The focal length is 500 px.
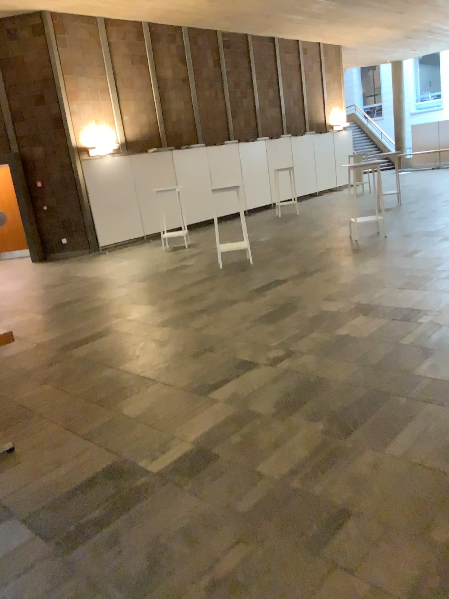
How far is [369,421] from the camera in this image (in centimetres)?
282

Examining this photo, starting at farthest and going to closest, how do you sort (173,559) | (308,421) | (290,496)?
(308,421) → (290,496) → (173,559)

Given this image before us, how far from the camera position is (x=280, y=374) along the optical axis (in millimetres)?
3557

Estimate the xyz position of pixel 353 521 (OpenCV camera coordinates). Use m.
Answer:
(0.54, 0.95, 2.09)

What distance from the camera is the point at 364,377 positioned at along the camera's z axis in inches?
132

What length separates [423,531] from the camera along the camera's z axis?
1.99 metres

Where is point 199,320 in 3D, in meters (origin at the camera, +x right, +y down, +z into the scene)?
(-0.24, 0.27, 4.90)

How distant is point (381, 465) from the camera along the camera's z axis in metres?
2.42

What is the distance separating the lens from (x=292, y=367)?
12.0 ft

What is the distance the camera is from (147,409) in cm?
330

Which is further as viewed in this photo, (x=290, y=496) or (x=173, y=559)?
(x=290, y=496)

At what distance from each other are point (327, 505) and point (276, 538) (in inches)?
11.4

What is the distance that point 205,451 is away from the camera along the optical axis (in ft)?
8.98

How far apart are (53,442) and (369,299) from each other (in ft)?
10.3

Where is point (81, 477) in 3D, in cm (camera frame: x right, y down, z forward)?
(-75, 98, 265)

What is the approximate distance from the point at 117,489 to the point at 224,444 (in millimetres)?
620

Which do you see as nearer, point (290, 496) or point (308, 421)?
point (290, 496)

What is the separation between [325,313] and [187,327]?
1.30 metres

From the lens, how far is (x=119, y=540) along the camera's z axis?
216 cm

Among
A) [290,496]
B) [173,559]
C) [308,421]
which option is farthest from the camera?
[308,421]

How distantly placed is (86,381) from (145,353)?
0.59m

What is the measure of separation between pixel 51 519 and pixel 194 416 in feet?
3.42
